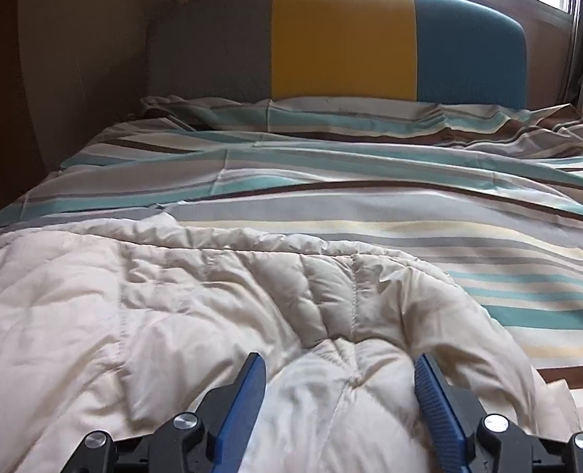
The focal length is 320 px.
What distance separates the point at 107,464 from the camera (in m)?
0.053

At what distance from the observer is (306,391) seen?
11.3 centimetres

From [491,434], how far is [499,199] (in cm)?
30.0

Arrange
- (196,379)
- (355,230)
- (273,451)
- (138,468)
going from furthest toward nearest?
(355,230) → (196,379) → (273,451) → (138,468)

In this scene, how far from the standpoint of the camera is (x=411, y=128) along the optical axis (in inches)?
29.06

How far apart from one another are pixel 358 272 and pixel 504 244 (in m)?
0.156

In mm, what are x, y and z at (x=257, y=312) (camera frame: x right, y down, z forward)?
(-17, 36, 153)

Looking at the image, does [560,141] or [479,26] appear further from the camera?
[479,26]

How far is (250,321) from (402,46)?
85.1 centimetres

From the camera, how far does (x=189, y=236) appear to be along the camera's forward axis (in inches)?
8.06

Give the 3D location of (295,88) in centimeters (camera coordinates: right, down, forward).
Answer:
(0.1, -39.1, 78.5)

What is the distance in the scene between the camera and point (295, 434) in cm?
9.6

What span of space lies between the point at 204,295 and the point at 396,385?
0.104 metres

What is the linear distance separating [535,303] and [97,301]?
287mm

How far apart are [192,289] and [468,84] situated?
2.991 ft

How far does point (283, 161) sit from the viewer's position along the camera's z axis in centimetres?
48.7

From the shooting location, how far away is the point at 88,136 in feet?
4.067

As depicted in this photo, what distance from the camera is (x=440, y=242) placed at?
0.243 meters

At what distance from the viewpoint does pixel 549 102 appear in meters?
0.918

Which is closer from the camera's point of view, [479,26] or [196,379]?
[196,379]

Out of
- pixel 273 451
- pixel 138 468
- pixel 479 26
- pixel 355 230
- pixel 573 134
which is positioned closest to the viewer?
pixel 138 468

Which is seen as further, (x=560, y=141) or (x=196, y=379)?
(x=560, y=141)

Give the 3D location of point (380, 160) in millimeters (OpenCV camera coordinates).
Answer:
(134, -120, 476)
